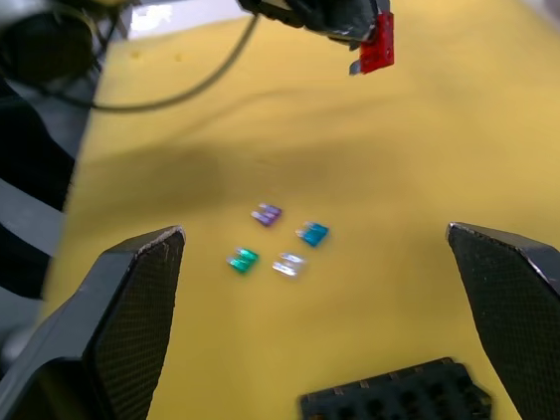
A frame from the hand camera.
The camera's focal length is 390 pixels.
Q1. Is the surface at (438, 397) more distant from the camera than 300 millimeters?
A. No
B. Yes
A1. A.

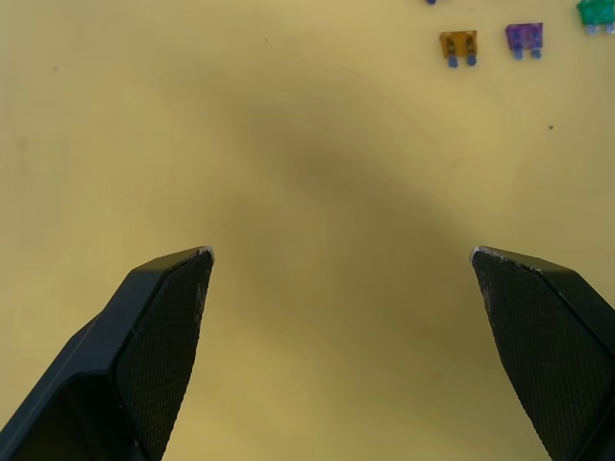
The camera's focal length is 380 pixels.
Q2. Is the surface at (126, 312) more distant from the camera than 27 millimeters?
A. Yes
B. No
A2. A.

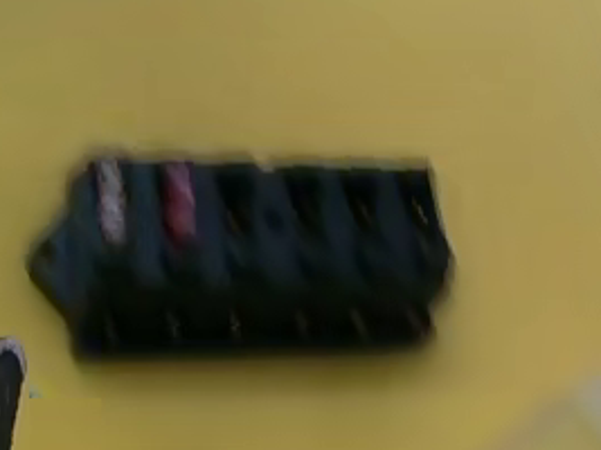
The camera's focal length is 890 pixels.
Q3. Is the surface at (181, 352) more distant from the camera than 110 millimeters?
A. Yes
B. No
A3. A.

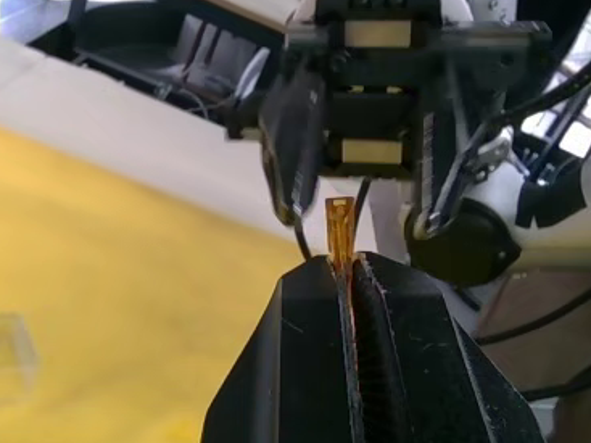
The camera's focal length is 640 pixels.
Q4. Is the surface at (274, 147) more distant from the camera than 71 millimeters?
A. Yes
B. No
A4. A.

